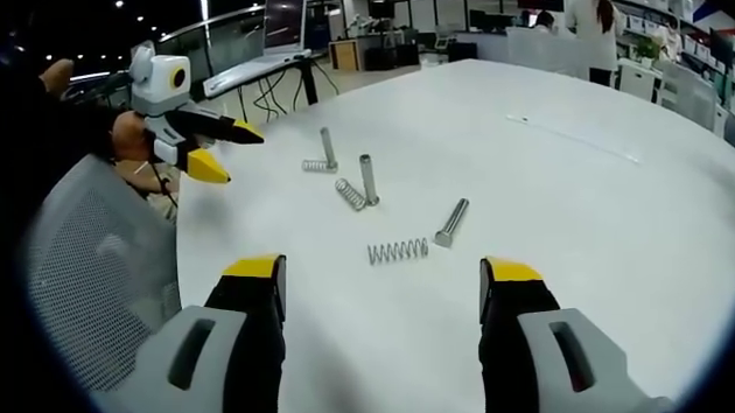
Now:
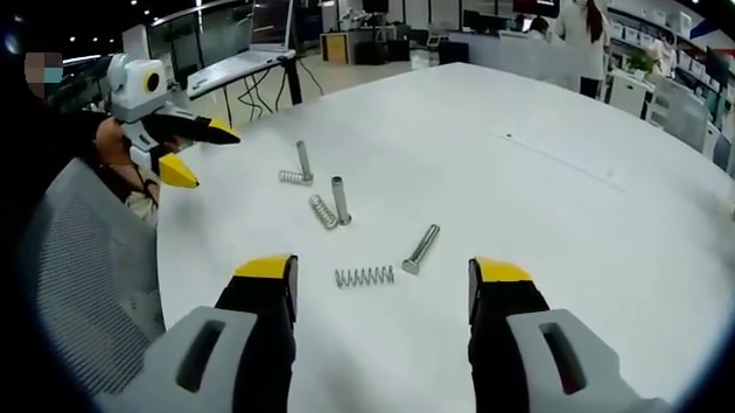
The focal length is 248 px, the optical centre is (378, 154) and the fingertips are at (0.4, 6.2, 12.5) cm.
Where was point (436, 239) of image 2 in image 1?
[465, 211]
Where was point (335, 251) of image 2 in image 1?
[365, 230]
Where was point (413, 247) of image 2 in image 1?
[444, 220]
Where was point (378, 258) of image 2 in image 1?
[410, 232]
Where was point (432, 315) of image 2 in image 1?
[460, 293]
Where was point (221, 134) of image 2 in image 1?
[244, 134]
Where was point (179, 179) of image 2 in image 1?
[210, 174]
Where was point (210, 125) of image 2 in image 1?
[234, 124]
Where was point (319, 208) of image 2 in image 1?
[346, 191]
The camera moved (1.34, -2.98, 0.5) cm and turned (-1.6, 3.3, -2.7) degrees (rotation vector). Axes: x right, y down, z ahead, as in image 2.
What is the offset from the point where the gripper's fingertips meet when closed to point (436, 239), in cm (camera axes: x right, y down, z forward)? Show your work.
In image 1: (465, 211)
Lens distortion: small
Corrected for the turn = (465, 211) rotated by (1.6, -3.3, 2.7) degrees = (446, 206)
Parallax in y = 206 - 239 = -33 px
Pixels from centre = 206 - 154 = 52 px
Depth = (focal length · move down - pixels from centre · move ahead) / parallax = (248 · (-2.98) - 52 · 0.5) / (-33) = (-739.04 - 26) / (-33) = -765.04 / (-33) = 23.2 cm
Right of the camera ≈ 5.8 cm
Down from the camera ≈ 8.5 cm
Offset = (right, down, depth) - fingertips = (5.8, 8.5, 23.2) - (0.4, 6.2, 12.5) = (5.4, 2.3, 10.7) cm
If I closed now, would that point be between the fingertips? no
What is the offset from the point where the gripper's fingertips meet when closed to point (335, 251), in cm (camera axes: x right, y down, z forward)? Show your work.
In image 1: (365, 230)
Lens distortion: too large to triangulate
Depth ≈ 23.5 cm
Right of the camera ≈ -4.3 cm
Down from the camera ≈ 9.9 cm
Offset = (right, down, depth) - fingertips = (-4.3, 9.9, 23.5) - (0.4, 6.2, 12.5) = (-4.7, 3.7, 11.0) cm
If I closed now, would that point be between the fingertips? no
